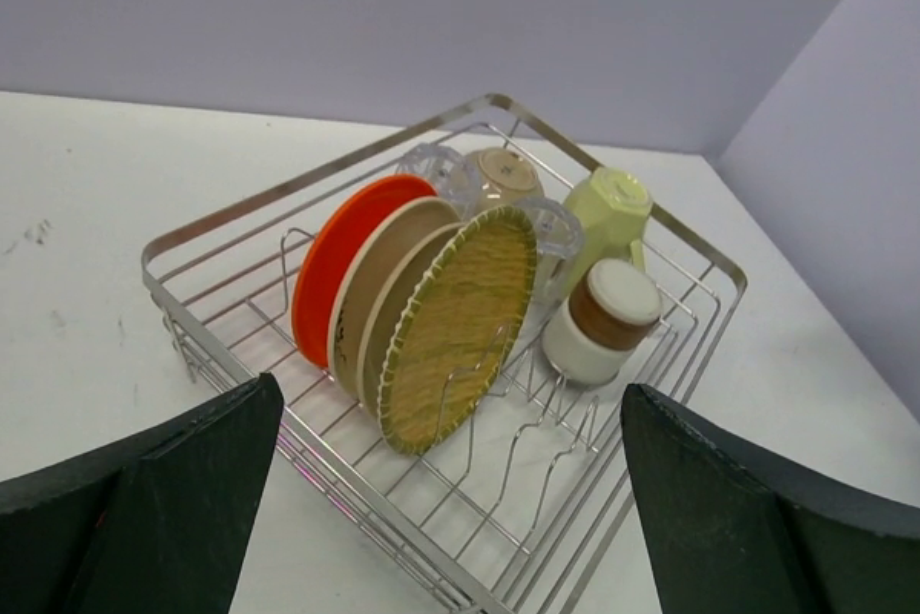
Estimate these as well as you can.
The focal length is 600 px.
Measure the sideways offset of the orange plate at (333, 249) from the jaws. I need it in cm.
Left by 8 centimetres.

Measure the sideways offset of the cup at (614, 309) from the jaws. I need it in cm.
Right by 11 centimetres.

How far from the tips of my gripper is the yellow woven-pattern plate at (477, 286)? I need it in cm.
26 centimetres.

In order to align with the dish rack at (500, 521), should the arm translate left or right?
Right.

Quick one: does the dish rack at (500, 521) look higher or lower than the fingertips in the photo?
Lower.

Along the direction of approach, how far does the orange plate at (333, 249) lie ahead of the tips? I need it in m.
0.19 metres.

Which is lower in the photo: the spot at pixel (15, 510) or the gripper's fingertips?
The spot at pixel (15, 510).

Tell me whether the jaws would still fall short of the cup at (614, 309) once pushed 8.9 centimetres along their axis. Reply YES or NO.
YES.

